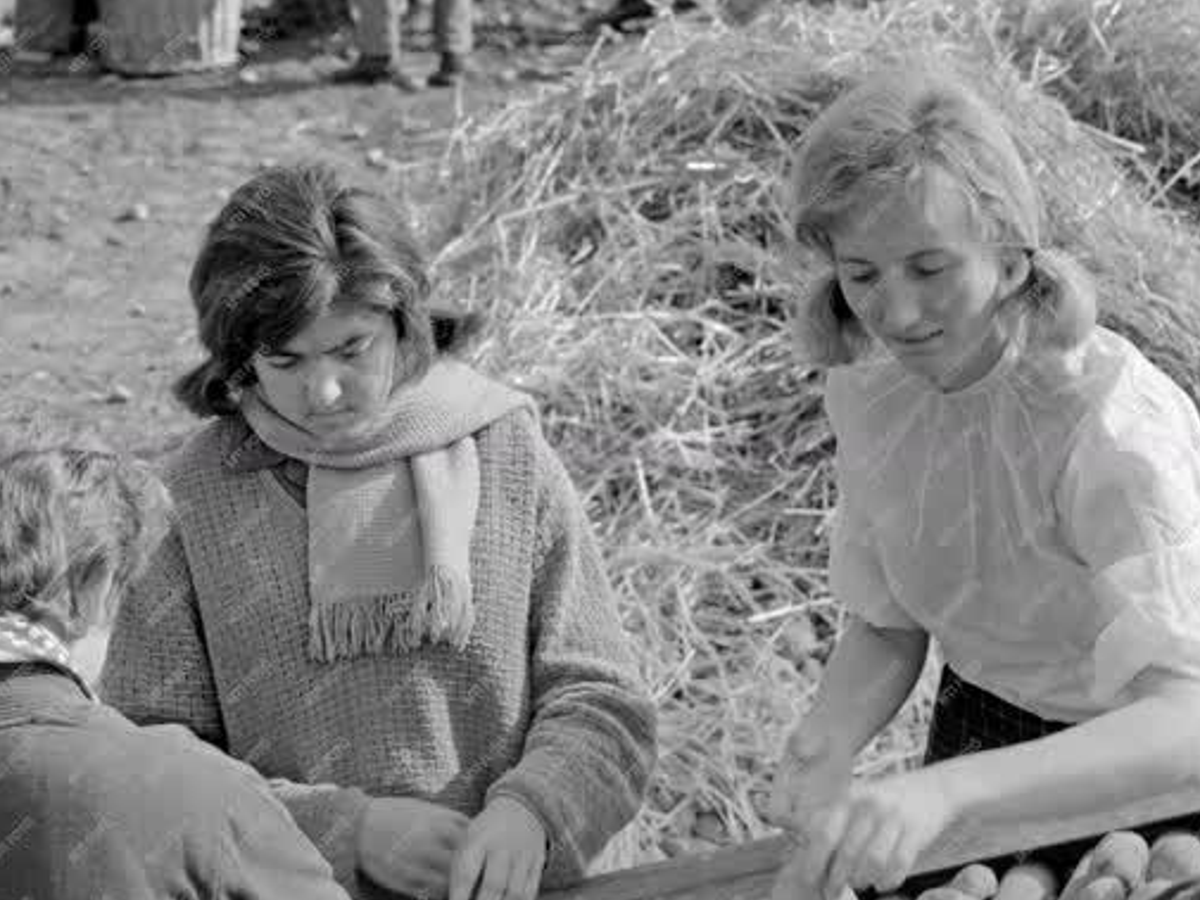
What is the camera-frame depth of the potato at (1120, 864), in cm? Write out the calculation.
Edge pixels: (1128, 831), (1129, 890)
Real span across the line of sight ≈ 5.8 cm
Apparent span = √((1129 - 1128)² + (890 - 831)²) = 59 px
Focal length ≈ 2660 px
Distance from the camera = focal length · real span / apparent span = 2660 · 5.8 / 59 = 261.5 cm
